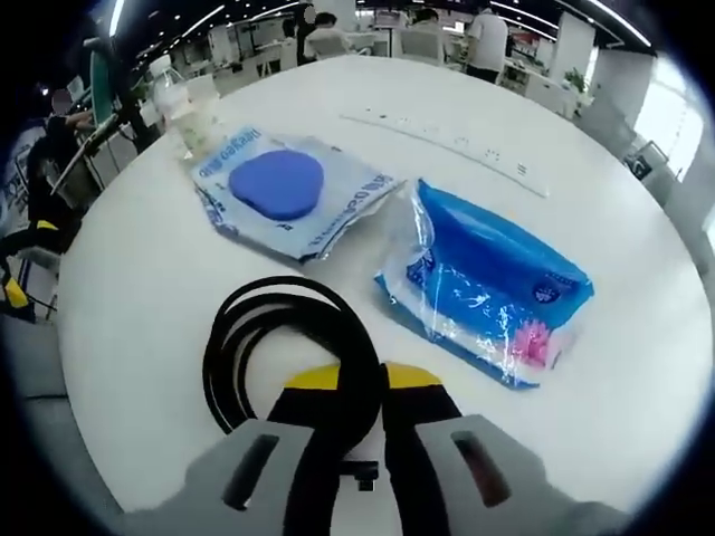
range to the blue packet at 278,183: 18.6 cm.
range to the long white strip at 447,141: 25.1 cm.
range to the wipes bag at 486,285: 13.5 cm.
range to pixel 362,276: 15.3 cm.
